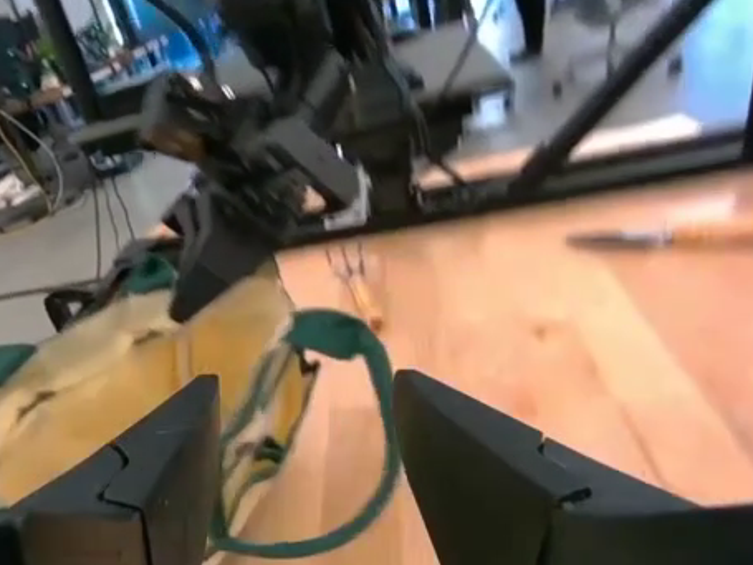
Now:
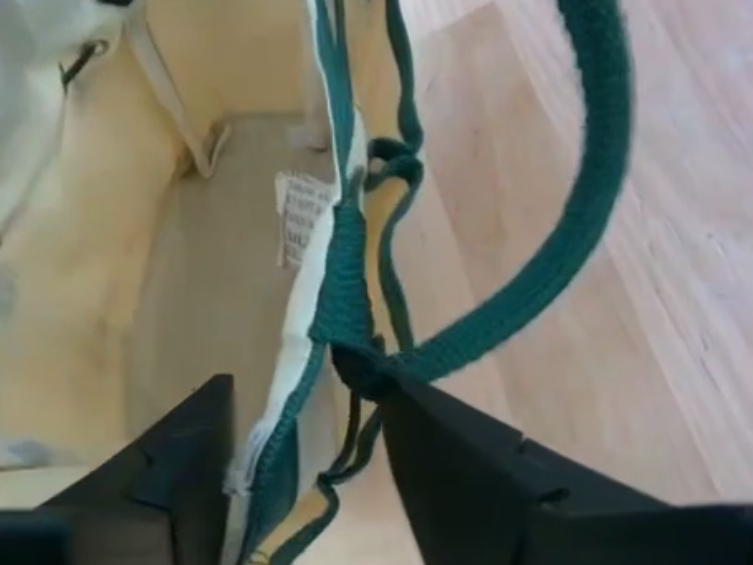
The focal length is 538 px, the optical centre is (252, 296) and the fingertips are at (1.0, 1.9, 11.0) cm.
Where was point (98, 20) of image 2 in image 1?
[165, 324]
